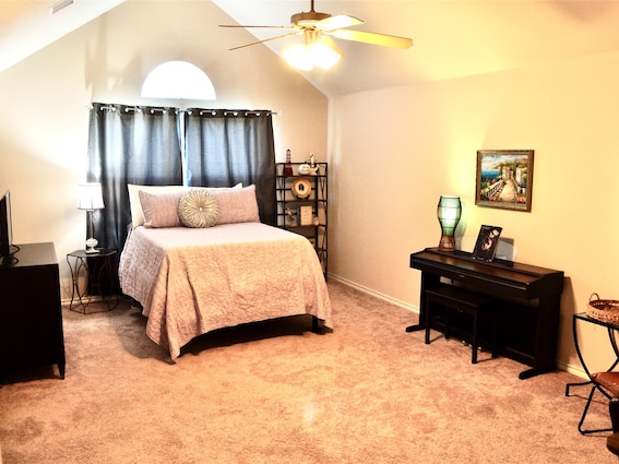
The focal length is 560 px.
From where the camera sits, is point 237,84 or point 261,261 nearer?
point 261,261

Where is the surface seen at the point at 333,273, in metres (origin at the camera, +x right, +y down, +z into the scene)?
(0.28, 0.48, 6.38)

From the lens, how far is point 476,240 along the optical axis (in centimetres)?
427

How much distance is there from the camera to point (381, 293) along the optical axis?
551cm

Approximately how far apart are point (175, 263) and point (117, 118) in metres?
1.99

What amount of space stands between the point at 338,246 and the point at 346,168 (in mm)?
881

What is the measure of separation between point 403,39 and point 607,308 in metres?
1.96

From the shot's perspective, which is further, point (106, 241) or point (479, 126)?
point (106, 241)

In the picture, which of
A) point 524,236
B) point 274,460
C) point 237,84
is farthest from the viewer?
point 237,84

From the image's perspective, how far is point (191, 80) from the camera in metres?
5.71

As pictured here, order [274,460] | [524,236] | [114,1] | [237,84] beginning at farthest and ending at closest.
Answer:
[237,84] > [114,1] > [524,236] > [274,460]

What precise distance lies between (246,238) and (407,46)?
1892 millimetres

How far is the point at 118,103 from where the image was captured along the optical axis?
17.3 ft

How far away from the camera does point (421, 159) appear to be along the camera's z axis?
4859 mm

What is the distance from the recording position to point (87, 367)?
376cm

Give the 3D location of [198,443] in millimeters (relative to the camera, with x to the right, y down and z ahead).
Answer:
(-558, 1061, 2792)

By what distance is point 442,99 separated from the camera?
15.1 ft

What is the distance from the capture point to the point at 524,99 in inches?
153

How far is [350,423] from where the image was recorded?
9.82 feet

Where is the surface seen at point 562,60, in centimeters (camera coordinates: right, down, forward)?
(164, -111, 358)

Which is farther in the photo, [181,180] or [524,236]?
[181,180]

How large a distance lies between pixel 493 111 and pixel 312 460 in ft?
9.27

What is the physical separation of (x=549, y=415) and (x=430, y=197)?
7.15 feet
